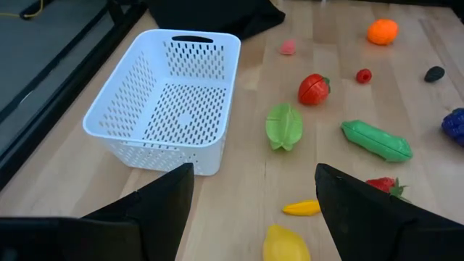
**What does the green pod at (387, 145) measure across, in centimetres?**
Best guess: 3.0 centimetres.

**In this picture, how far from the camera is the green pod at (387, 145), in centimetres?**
Roughly 29.5 centimetres from the viewpoint.

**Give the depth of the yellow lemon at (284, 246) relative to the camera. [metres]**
That's 0.214 metres.

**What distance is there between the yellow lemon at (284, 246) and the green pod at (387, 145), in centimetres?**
Looks like 19.1 centimetres.

